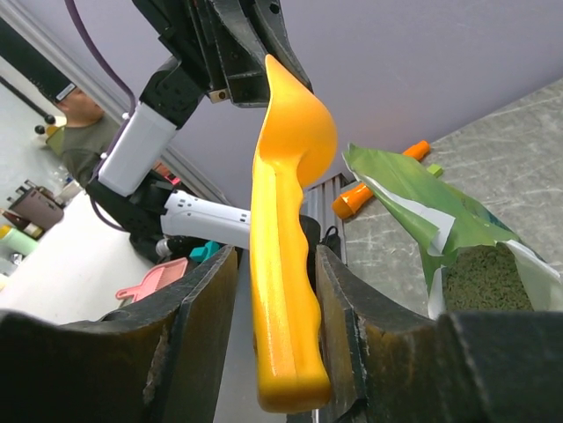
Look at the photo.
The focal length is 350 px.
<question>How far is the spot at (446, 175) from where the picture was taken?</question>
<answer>approximately 64.4 cm</answer>
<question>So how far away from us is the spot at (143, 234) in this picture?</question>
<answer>approximately 56.4 cm</answer>
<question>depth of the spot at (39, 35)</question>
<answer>approximately 64.3 cm</answer>
